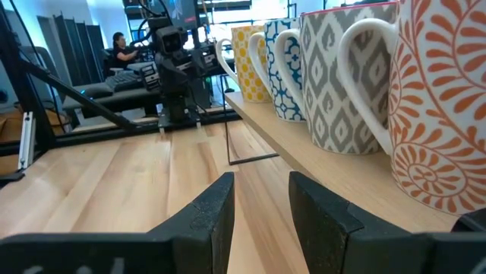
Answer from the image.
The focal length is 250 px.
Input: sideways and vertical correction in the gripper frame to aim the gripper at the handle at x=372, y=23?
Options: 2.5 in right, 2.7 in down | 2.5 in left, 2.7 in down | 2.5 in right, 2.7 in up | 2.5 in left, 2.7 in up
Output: 2.5 in right, 2.7 in up
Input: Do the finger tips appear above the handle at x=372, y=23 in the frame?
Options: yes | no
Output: no
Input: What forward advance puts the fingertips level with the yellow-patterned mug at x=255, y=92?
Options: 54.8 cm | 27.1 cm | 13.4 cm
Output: 27.1 cm
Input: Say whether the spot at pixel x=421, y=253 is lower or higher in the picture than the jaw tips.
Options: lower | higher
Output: lower
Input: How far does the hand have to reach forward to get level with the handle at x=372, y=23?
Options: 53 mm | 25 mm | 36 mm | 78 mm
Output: 53 mm
